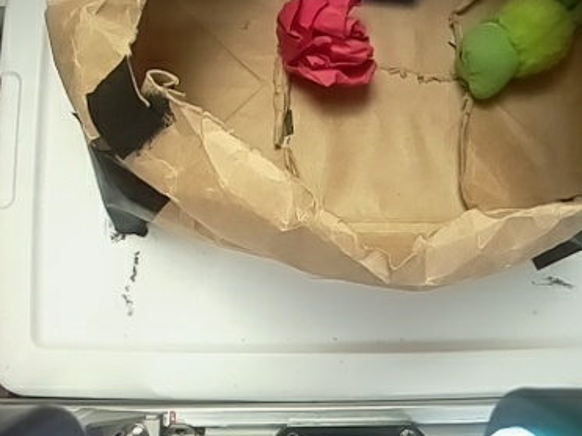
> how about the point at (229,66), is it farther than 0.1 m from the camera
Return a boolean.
true
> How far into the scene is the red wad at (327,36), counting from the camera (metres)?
0.271 m
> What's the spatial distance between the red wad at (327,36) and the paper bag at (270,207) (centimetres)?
13.5 cm
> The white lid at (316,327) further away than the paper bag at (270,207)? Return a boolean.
true
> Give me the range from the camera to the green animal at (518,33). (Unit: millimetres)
278 mm
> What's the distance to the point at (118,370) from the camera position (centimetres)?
27.5 cm
